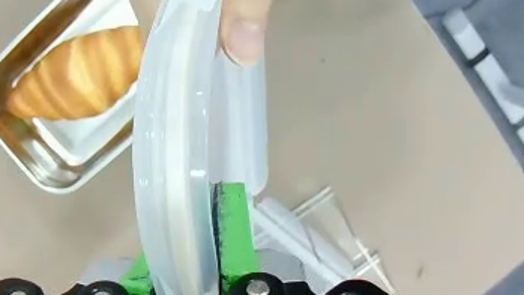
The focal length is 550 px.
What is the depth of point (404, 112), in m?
0.48
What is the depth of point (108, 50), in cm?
44.8
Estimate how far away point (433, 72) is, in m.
0.48
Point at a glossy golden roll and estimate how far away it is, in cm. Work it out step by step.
Location: (81, 76)
Endpoints: (66, 40), (85, 116)
Size in the image = sqrt((85 - 66)^2 + (116 - 40)^2) = 78 px
Real size: about 6.6 cm
Depth = focal length * real size / size in the image = 550 * 6.6 / 78 = 46.5 cm
